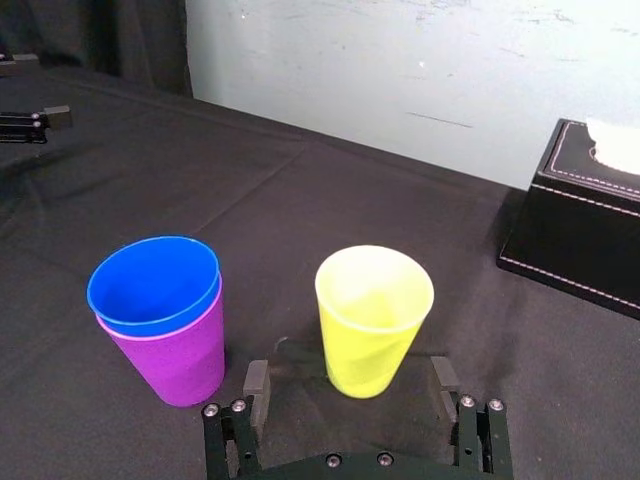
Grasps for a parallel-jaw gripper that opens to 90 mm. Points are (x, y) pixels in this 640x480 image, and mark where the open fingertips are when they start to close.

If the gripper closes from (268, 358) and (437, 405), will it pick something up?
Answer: No

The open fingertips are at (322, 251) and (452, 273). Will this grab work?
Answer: No

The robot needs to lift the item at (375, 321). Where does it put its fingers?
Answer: [[298, 307], [442, 333]]

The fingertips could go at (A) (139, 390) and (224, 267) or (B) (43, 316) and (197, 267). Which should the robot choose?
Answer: A

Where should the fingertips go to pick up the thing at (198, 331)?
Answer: [[84, 344], [241, 287]]

